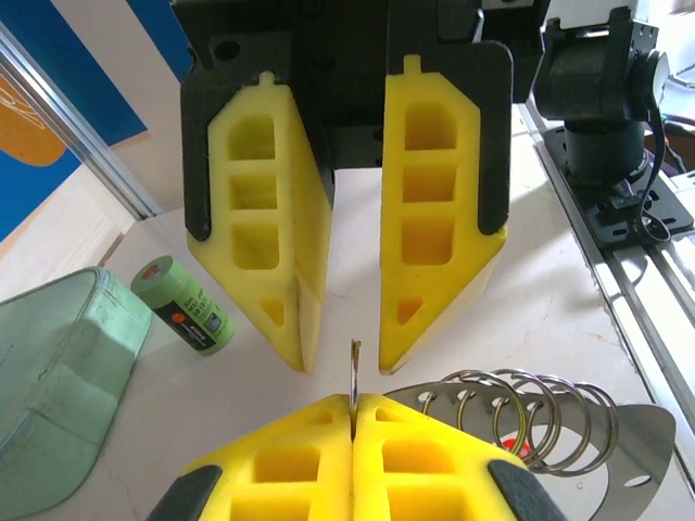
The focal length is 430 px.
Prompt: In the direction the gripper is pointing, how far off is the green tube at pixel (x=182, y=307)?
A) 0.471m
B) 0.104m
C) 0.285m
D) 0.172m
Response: C

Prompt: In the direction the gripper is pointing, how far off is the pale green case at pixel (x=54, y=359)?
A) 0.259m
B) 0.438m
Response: A

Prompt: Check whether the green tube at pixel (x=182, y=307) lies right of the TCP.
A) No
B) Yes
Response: A

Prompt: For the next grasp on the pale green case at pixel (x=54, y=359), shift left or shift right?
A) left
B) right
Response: A

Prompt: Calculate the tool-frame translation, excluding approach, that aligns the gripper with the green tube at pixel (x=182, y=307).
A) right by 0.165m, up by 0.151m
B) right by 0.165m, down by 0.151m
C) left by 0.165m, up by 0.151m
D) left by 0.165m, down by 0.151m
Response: D

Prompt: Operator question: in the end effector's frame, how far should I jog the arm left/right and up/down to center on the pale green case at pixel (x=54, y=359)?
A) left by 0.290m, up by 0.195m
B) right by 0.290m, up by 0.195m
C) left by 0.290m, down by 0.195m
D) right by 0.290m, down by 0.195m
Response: C

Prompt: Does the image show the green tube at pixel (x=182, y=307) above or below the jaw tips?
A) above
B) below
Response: A

